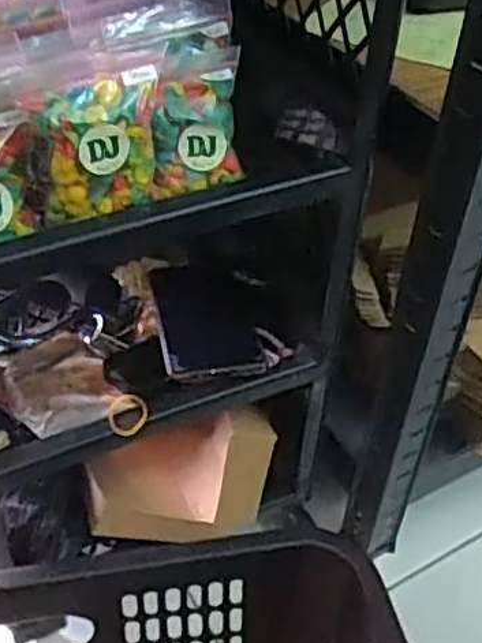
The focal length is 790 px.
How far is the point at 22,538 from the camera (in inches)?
25.56

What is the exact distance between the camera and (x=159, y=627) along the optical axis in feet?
1.630

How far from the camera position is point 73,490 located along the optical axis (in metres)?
0.659

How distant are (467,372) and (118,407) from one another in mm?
319

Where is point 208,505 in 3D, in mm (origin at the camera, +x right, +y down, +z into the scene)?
(-33, 178, 778)

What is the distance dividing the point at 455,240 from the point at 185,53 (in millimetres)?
222

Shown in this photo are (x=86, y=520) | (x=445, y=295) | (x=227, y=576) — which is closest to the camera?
(x=227, y=576)

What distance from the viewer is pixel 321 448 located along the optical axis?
794mm

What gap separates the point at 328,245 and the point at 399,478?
0.230 meters

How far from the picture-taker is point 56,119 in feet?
1.363

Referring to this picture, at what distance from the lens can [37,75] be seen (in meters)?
0.462

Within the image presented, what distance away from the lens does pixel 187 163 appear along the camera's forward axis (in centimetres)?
48.6

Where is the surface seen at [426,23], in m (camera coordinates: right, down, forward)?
(0.137, -0.221, 0.584)

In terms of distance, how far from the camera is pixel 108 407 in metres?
0.600

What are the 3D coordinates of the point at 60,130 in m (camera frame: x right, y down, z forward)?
(-0.098, -0.104, 0.419)

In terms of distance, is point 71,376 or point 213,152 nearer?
point 213,152

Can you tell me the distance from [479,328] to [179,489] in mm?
331

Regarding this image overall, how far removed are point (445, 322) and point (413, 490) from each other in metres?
0.230

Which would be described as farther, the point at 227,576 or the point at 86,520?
the point at 86,520

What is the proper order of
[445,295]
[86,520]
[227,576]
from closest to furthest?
[227,576]
[445,295]
[86,520]

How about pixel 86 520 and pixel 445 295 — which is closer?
pixel 445 295

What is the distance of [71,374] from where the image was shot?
2.060 feet

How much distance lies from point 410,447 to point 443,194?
26.4 cm
